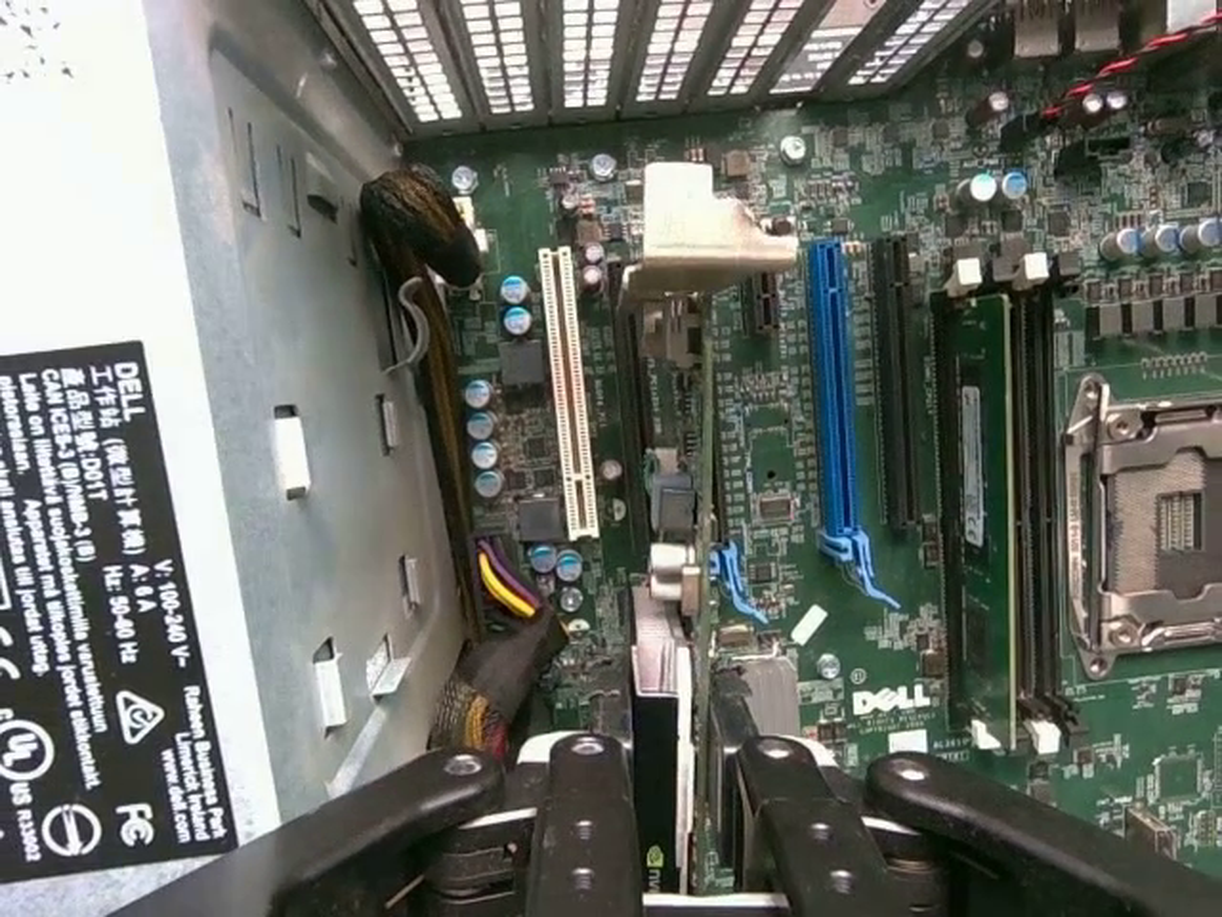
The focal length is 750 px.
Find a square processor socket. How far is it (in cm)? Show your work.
Location: (1142, 459)
Edges: (1143, 404), (1143, 652)
Span in the image = 652 - 404 = 248 px
Actual span ≈ 8.3 cm
Depth = focal length · actual span / span in the image = 750 · 8.3 / 248 = 25.1 cm
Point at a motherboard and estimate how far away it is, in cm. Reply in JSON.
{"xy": [909, 467], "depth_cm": 23.4}
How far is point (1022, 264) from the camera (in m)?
0.220
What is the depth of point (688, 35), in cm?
17.2
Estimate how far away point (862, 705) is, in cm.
25.2
